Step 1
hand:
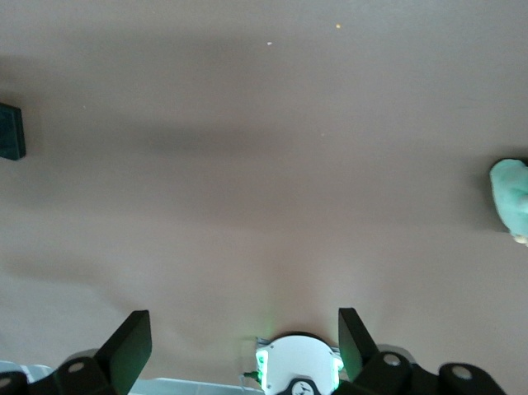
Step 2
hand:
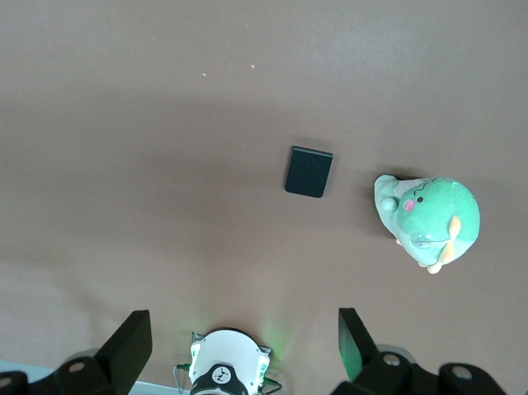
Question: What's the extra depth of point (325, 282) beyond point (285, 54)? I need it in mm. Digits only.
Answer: 151

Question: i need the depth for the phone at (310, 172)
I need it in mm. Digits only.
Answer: 568

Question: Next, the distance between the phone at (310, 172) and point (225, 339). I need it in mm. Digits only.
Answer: 428

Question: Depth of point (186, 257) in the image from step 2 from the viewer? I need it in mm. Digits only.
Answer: 672

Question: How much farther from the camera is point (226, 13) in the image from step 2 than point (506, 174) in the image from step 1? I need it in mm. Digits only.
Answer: 80

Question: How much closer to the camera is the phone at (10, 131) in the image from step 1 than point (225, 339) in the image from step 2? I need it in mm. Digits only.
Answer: 256

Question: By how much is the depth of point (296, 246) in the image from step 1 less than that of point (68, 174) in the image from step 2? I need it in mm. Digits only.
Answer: 84

